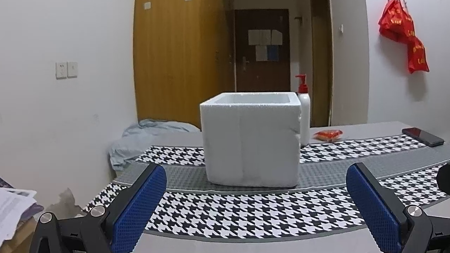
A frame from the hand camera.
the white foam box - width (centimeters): 17.4
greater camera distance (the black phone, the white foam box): black phone
